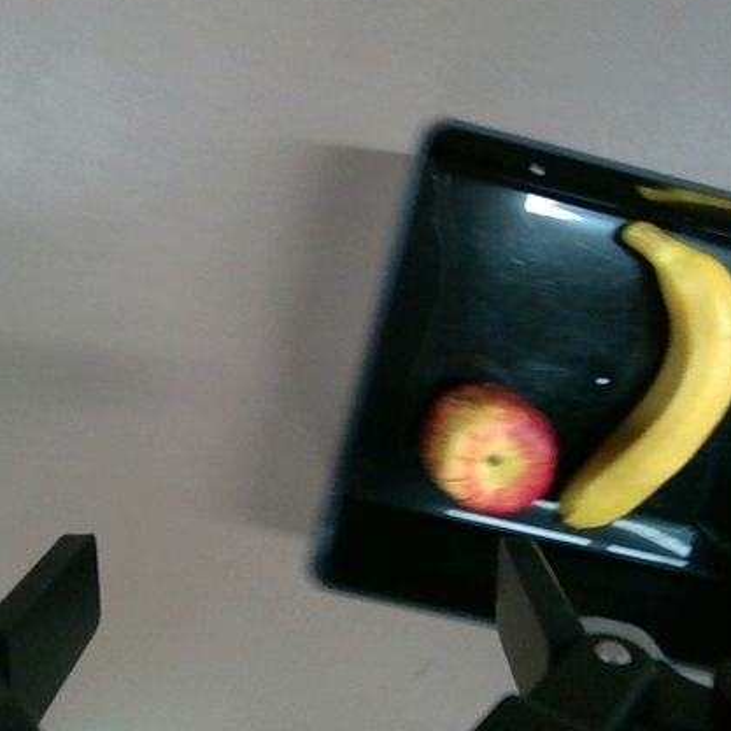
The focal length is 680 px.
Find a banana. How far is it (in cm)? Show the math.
Location: (691, 393)
Endpoints: (636, 505), (695, 249)
Apparent size = sqrt((695 - 636)^2 + (505 - 249)^2) = 263 px
Real size: about 15.6 cm
Distance = focal length * real size / apparent size = 680 * 15.6 / 263 = 40.3 cm
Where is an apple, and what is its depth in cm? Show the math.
Location: (488, 442)
Endpoints: (423, 448), (556, 448)
Apparent size = 556 - 423 = 133 px
Real size: about 7.3 cm
Distance = focal length * real size / apparent size = 680 * 7.3 / 133 = 37.3 cm
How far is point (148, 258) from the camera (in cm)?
42.2
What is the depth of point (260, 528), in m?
0.452
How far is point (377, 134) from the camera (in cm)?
40.8
